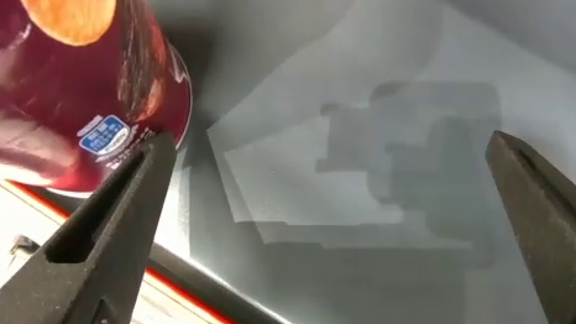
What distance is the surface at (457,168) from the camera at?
The depth of the surface at (457,168) is 151mm.
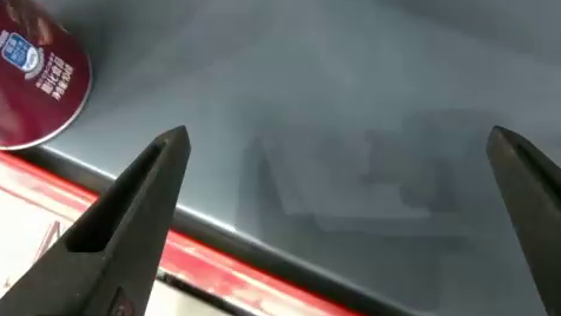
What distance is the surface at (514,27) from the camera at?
The depth of the surface at (514,27) is 191mm.
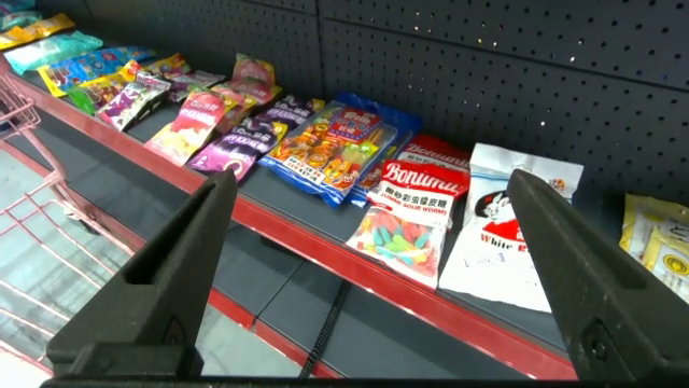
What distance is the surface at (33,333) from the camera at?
The depth of the surface at (33,333) is 954mm.
